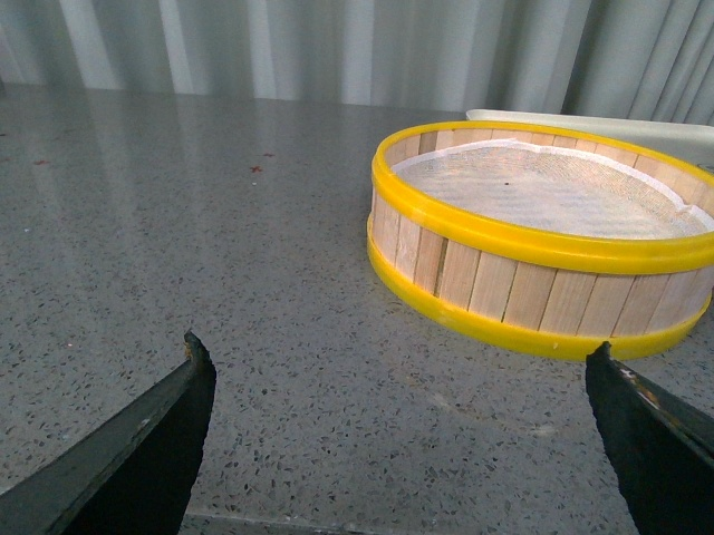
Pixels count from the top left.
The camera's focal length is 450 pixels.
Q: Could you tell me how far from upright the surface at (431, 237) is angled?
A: roughly 5 deg
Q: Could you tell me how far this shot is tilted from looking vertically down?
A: roughly 59 deg
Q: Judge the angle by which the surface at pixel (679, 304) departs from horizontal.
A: roughly 88 deg
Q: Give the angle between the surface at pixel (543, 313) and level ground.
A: roughly 88 deg
